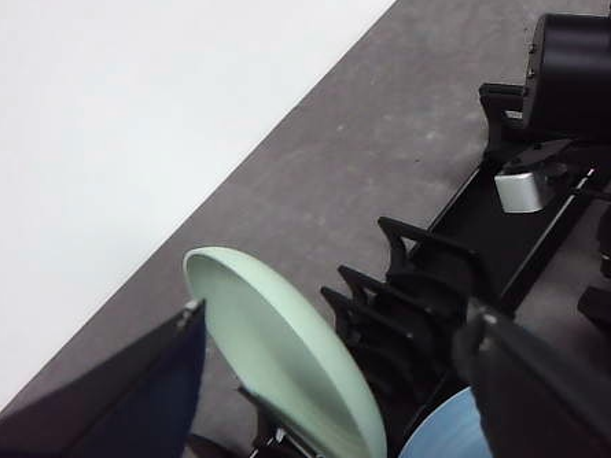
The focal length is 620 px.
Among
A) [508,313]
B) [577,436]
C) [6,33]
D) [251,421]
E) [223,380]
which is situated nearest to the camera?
[577,436]

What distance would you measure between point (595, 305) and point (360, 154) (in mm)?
378

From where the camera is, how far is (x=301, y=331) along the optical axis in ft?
1.160

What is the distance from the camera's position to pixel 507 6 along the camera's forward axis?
77.2 cm

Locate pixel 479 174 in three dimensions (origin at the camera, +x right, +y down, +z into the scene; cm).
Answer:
(16.5, -5.1, 58.2)

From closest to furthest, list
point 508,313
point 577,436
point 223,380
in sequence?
1. point 577,436
2. point 508,313
3. point 223,380

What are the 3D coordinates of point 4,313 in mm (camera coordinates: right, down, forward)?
(-352, 98, 761)

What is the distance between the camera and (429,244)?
0.492 metres

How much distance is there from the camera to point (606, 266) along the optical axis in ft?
1.244

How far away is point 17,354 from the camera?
0.782 meters

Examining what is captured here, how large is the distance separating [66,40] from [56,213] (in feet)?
0.669

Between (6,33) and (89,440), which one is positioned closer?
(89,440)

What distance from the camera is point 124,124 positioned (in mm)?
782

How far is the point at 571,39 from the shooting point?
29.7 cm

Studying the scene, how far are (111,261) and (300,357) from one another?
434mm

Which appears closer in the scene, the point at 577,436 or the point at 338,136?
the point at 577,436

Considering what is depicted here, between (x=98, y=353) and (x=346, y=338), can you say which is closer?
(x=346, y=338)

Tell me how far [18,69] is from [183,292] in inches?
12.27

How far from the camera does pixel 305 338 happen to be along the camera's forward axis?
0.353 m

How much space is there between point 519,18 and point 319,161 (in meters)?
0.301

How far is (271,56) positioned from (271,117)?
0.278ft

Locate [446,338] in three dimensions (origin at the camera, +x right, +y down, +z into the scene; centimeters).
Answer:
(10.3, 8.0, 45.6)

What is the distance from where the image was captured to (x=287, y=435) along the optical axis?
496mm
